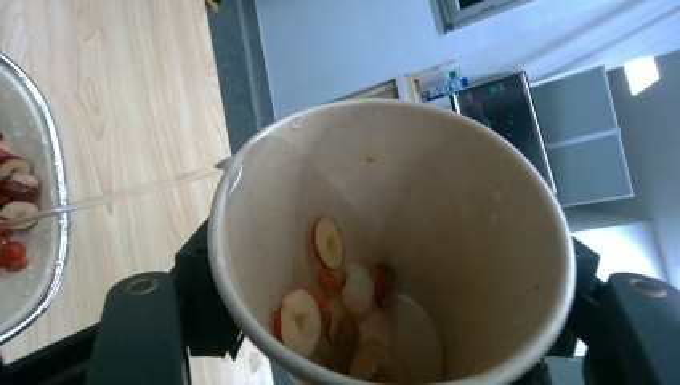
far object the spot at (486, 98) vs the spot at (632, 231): the spot at (632, 231)
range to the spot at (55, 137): 0.17m
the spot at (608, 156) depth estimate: 1.77m
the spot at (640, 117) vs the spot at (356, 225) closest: the spot at (356, 225)
